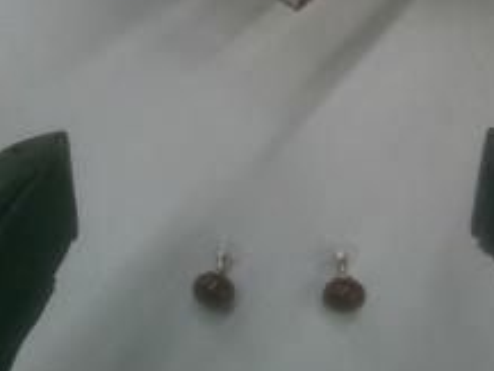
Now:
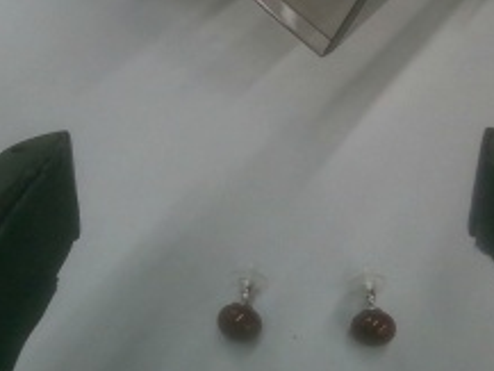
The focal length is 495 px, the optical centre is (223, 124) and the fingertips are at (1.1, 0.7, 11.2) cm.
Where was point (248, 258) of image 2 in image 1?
[226, 232]
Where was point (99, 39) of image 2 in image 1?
[84, 26]
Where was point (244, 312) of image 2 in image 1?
[218, 280]
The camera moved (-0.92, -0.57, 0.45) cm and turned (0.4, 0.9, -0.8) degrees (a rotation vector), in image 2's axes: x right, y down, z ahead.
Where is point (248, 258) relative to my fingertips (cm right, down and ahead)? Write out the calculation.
Match in image 1: (226, 232)
Lens distortion: small
Corrected for the turn = (226, 232) rotated by (-0.4, -0.9, 0.8) degrees = (217, 236)
Shift in x = 217 − 248 = -31 px
Pixels from centre = 217 − 223 = -6 px
Depth = (focal length × move right − pixels from centre × move ahead) / shift = (495 × (-0.92) − (-6) × 0.45) / (-31) = (-455.4 − (-2.7)) / (-31) = -452.7 / (-31) = 14.6 cm
Right of the camera = (x − centre x) × depth / focal length = (248 − 223) × 14.6 / 495 = 0.7 cm
Down from the camera = (y − centre y) × depth / focal length = (258 − 124) × 14.6 / 495 = 4.0 cm
From the fingertips = (right, down, depth) − fingertips = (0.7, 4.0, 14.6) − (1.1, 0.7, 11.2) = (-0.4, 3.3, 3.4) cm
Would closing now pinch that exact spot? no
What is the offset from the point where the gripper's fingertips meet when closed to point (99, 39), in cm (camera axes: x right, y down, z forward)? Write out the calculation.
Match in image 1: (84, 26)
Lens distortion: small
Corrected for the turn = (84, 26) rotated by (-0.4, -0.9, 0.8) degrees = (77, 27)
Shift in x = 77 − 99 = -22 px
Pixels from centre = 77 − 223 = -146 px
Depth = (focal length × move right − pixels from centre × move ahead) / shift = (495 × (-0.92) − (-146) × 0.45) / (-22) = (-455.4 − (-65.7)) / (-22) = -389.7 / (-22) = 17.7 cm
Right of the camera = (x − centre x) × depth / focal length = (99 − 223) × 17.7 / 495 = -4.4 cm
Down from the camera = (y − centre y) × depth / focal length = (39 − 124) × 17.7 / 495 = -3.0 cm
From the fingertips = (right, down, depth) − fingertips = (-4.4, -3.0, 17.7) − (1.1, 0.7, 11.2) = (-5.5, -3.7, 6.5) cm
Would closing now pinch that exact spot? no
